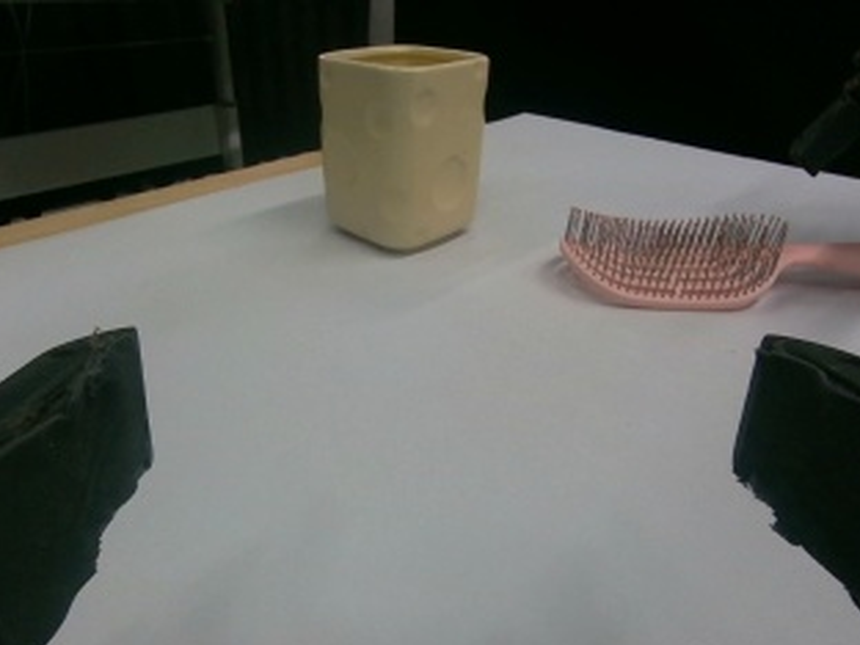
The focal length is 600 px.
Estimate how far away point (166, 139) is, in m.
1.76
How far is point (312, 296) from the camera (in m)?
0.33
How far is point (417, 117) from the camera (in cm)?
32.9
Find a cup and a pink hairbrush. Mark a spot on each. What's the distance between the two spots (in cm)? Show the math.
Cup: at (403, 92), depth ~ 32.0 cm
Pink hairbrush: at (701, 263), depth ~ 33.2 cm
Difference in the image plane ~ 18.9 cm
Depth difference = 33.2 - 32.0 = 1.2 cm
Distance = sqrt(difference in the image plane**2 + depth difference**2) = sqrt(18.9**2 + 1.2**2) = 18.9 cm
